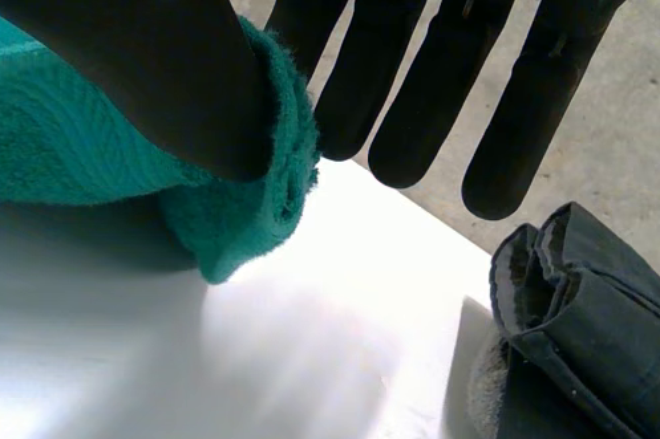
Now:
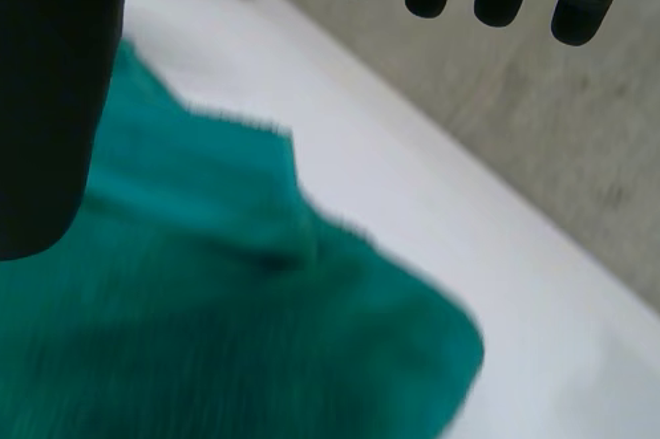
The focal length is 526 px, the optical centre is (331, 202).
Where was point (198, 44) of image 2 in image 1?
out of view
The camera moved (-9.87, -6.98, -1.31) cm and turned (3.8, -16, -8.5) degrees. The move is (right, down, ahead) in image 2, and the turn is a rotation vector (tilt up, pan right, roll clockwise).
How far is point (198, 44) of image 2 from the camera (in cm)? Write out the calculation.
Same point in image 1: out of view, so can't triangulate
Estimated depth ≈ 49.0 cm
